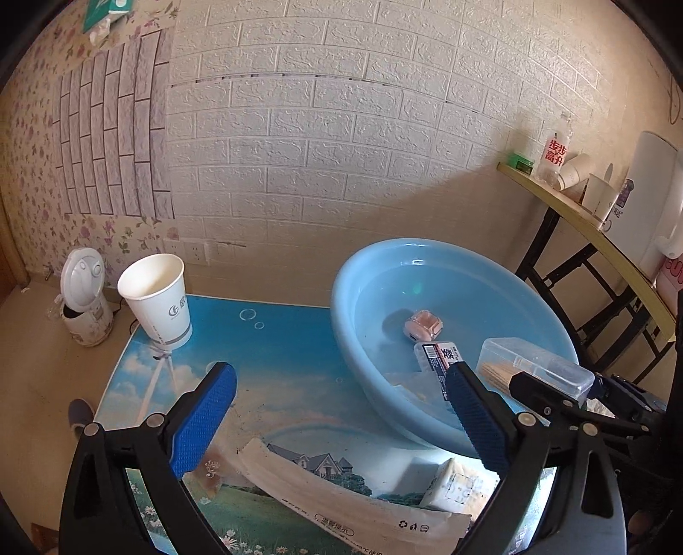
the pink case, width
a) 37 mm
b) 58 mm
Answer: a) 37 mm
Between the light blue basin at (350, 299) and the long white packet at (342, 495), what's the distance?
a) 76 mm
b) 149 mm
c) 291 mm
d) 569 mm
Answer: b) 149 mm
